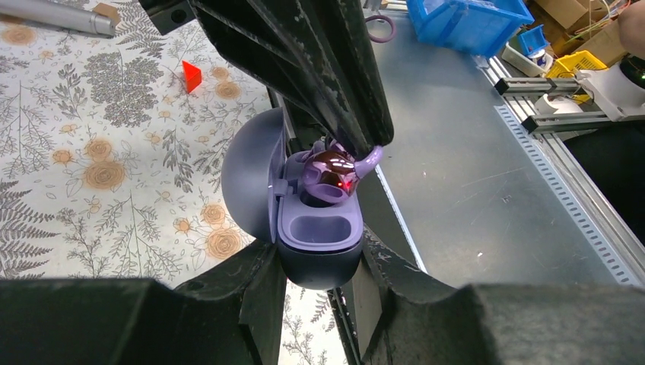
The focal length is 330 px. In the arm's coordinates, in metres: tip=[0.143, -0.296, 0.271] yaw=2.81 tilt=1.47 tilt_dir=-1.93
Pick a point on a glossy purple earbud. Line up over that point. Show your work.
Glossy purple earbud: pixel (332, 174)
Spot straight below the gripper: (319, 227)
Gap right in the image ≈ -0.008 m, ignoring height (the point only appears right of the landing spot because of the viewpoint)
Gap up in the image ≈ -0.008 m, ignoring height (the point only appears above the landing spot because of the viewpoint)
Image right, in the arm's axes = (cos(yaw), sin(yaw)) = (cos(2.81), sin(2.81)) = (-0.946, 0.326)
Image up, in the arm's axes = (-sin(yaw), cos(yaw)) = (-0.326, -0.946)
Move = gap right * image right + gap up * image up = -0.008 * (-0.946, 0.326) + (-0.008) * (-0.326, -0.946) = (0.010, 0.005) m
New position = tip + move = (0.143, -0.296) + (0.010, 0.005) = (0.153, -0.291) m
Length of the move = sqrt(0.010^2 + 0.005^2) = 0.011 m
Lined up before the move (within 0.02 m)? 0.011 < 0.02, so yes
